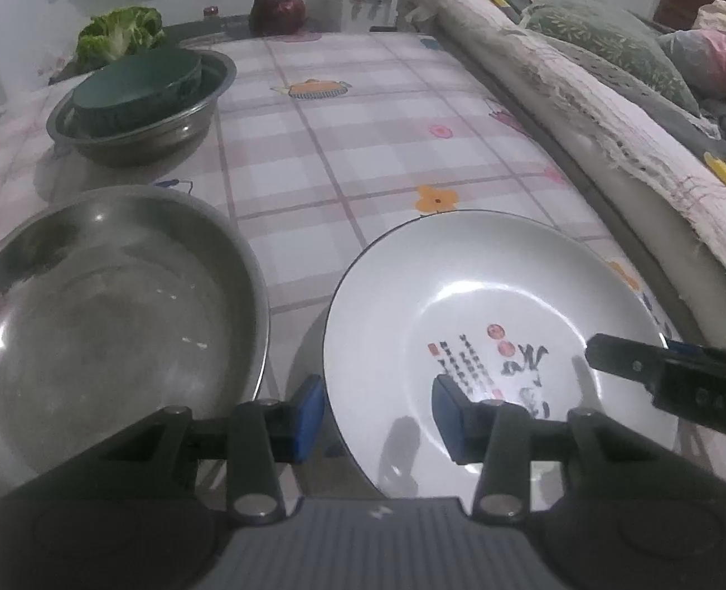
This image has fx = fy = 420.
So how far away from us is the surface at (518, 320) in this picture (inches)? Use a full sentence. From the viewpoint of this photo, the surface at (518, 320) is 8 inches away.
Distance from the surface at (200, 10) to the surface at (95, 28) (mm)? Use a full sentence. As the crow flies, the surface at (95, 28) to the surface at (200, 10) is 1469 millimeters.
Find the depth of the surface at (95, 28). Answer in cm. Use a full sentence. Measured from the camera, the surface at (95, 28) is 48 centimeters away.
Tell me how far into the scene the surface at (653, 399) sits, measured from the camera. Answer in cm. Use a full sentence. The z-distance from the camera to the surface at (653, 399) is 13 centimeters.
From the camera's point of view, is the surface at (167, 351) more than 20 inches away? no
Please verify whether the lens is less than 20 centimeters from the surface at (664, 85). no
